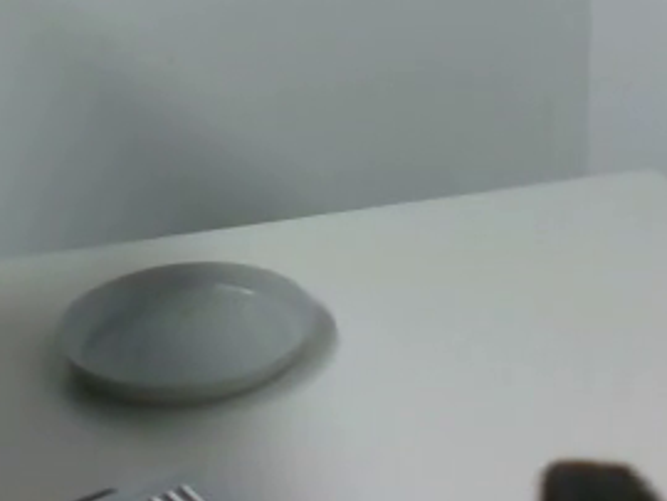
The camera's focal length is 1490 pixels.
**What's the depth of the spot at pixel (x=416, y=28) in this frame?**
107.7 cm

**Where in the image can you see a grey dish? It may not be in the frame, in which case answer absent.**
(x=196, y=327)

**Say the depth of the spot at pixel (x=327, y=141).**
110.6 cm

